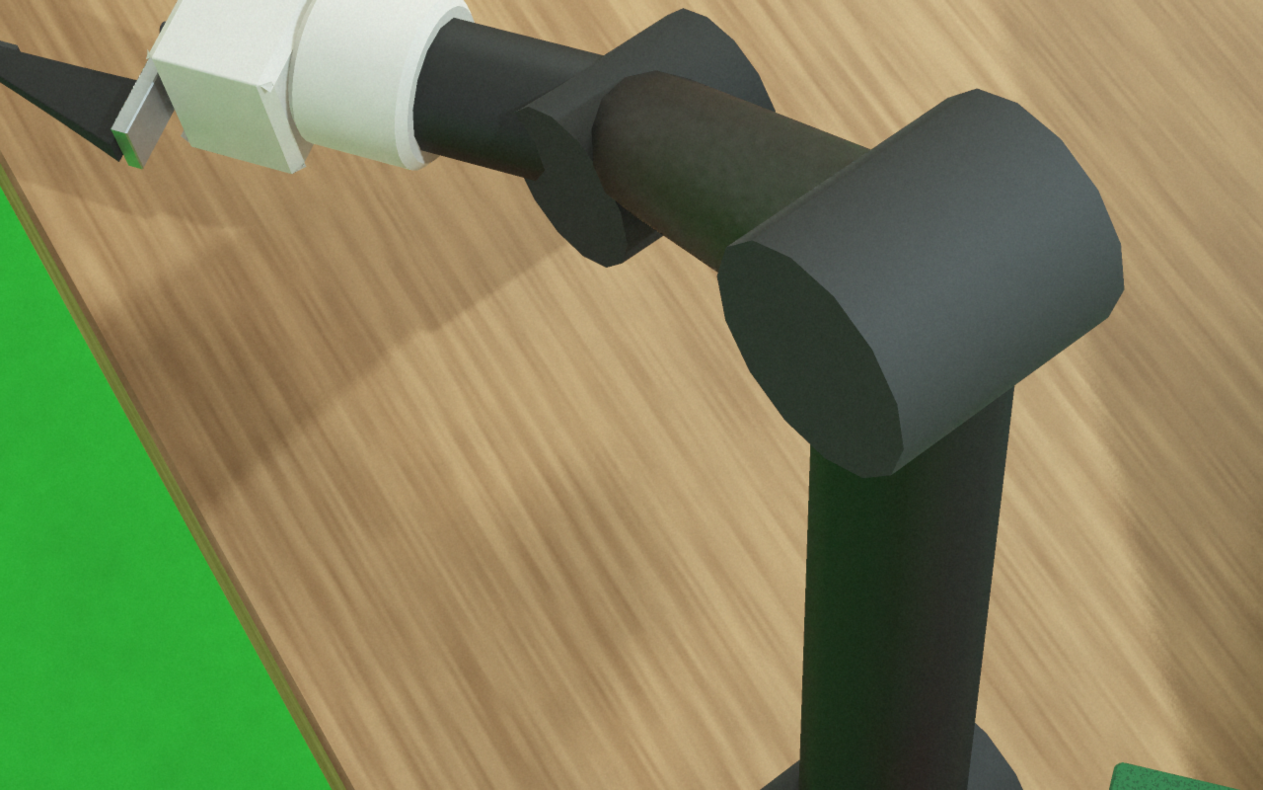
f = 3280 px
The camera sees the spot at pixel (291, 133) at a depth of 105 cm.
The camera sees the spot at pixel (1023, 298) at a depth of 66 cm.
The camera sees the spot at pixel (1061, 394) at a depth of 109 cm.
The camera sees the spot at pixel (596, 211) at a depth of 101 cm.
